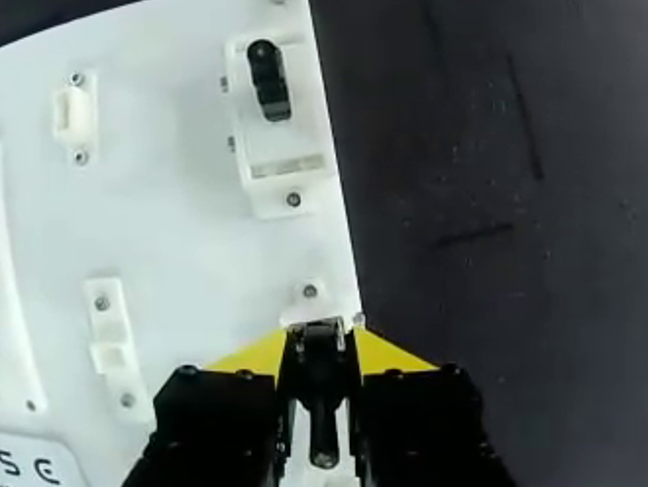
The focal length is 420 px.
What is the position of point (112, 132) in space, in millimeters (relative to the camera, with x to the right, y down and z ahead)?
(-80, -39, 138)

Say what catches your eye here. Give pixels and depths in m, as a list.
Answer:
- black connector [268, 79]: 0.094 m
- small dark connector [321, 413]: 0.101 m
- board [185, 216]: 0.142 m

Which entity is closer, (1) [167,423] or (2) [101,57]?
(1) [167,423]

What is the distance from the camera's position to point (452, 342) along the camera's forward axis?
16.0 cm

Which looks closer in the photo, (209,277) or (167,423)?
(167,423)

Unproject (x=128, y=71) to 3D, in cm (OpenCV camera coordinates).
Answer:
(-7.6, -6.3, 13.7)

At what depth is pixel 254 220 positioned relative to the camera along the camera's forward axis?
14.3 cm

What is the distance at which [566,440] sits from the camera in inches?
6.63

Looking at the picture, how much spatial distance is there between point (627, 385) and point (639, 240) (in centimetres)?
7.9

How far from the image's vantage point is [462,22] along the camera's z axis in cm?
15.0

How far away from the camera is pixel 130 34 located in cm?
13.5

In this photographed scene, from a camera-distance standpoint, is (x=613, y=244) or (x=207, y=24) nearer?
(x=207, y=24)

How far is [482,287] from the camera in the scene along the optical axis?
15.9 centimetres

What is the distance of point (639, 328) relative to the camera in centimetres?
16.7

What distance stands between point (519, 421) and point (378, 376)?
121 millimetres

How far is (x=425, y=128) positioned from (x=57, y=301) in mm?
161

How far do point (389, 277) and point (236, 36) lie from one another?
108 mm

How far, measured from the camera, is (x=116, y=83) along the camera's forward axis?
5.37 inches
